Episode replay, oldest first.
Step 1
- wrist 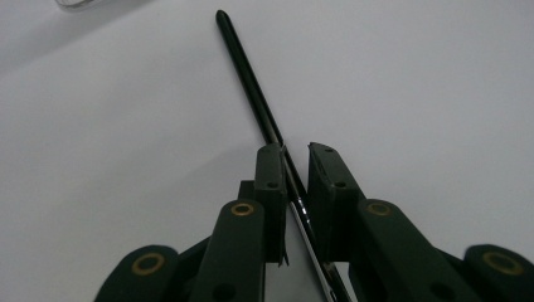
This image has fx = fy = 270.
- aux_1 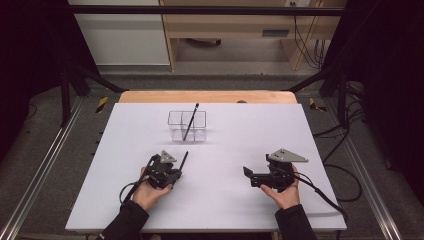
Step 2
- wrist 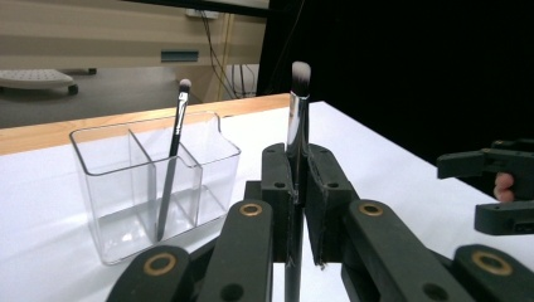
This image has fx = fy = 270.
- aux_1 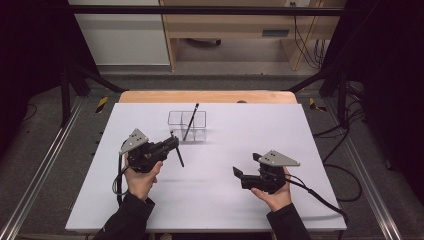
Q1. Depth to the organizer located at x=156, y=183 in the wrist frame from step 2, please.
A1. About 0.214 metres

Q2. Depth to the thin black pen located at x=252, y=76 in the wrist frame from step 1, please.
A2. About 0.128 metres

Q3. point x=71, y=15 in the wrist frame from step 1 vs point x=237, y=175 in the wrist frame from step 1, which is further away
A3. Point x=71, y=15 in the wrist frame from step 1

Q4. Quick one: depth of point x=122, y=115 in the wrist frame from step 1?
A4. About 0.121 metres

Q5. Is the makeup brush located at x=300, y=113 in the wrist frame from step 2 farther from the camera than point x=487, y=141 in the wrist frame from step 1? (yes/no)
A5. No

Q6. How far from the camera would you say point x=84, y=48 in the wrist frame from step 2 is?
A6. About 1.190 metres

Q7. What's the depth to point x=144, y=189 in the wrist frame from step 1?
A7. About 0.110 metres

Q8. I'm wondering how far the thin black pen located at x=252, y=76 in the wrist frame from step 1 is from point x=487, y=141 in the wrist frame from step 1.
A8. About 0.111 metres

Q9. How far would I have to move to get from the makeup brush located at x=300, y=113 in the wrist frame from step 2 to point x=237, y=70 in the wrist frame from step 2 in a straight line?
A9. About 1.869 metres

